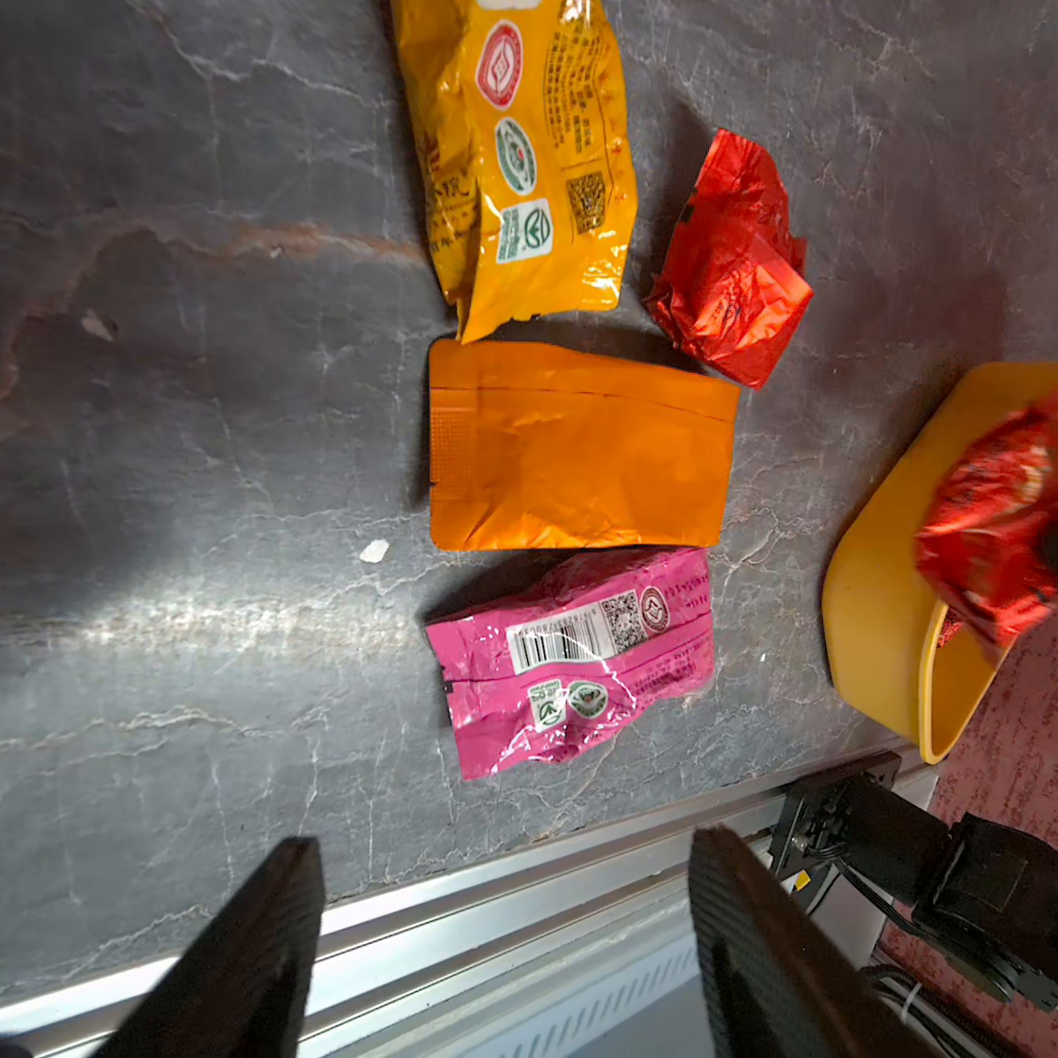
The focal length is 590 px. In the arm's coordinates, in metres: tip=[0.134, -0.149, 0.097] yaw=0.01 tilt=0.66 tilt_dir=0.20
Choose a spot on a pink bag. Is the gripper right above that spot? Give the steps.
Pink bag: pixel (573, 660)
Spot straight below the gripper: (308, 625)
Offset right in the picture ≈ 0.075 m
Offset up in the picture ≈ -0.026 m
Picture right, in the arm's axes = (cos(yaw), sin(yaw)) = (cos(0.01), sin(0.01)) = (1.000, 0.010)
Picture up, in the arm's axes = (-sin(yaw), cos(yaw)) = (-0.010, 1.000)
Move = offset right × picture right + offset up × picture up = 0.075 × (1.000, 0.010) + (-0.026) × (-0.010, 1.000) = (0.075, -0.025) m
Target = tip + move = (0.134, -0.149) + (0.075, -0.025) = (0.209, -0.174) m
Distance to move = √(0.075² + (-0.025)²) = 0.079 m
Lined up (within 0.02 m)? 0.079 ≥ 0.02, so no
